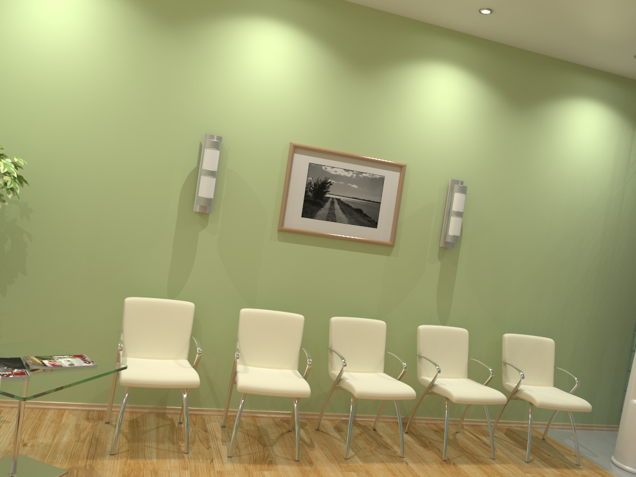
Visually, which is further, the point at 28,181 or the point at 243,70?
the point at 243,70

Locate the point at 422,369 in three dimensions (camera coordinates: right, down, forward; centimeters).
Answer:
(84, 106, 444)

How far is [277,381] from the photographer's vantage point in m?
3.67

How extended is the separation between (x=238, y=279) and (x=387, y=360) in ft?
4.76

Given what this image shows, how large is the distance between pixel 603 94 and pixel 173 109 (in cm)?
386

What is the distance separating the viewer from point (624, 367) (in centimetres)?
537

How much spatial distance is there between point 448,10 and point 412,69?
1.70 feet

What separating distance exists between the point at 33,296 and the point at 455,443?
11.1 feet

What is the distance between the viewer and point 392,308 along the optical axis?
463 cm

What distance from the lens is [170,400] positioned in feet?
13.7

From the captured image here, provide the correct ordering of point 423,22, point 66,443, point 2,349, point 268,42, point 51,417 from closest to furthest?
point 2,349, point 66,443, point 51,417, point 268,42, point 423,22

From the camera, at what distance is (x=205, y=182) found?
3991 millimetres

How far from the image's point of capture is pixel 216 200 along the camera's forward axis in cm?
416

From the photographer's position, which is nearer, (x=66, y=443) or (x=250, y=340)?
(x=66, y=443)

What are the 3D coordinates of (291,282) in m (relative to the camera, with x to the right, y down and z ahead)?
(-0.21, 0.35, 4.37)

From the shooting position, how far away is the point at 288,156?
14.0 ft

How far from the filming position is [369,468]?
3713 millimetres

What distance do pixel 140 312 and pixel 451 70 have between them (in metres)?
3.15

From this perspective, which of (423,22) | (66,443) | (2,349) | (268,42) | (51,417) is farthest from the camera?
(423,22)

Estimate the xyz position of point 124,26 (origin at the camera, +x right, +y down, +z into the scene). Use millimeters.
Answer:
(-1369, -1501, 3897)

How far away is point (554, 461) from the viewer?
4341 millimetres

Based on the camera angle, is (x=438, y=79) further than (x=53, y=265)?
Yes

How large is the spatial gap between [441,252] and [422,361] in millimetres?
944
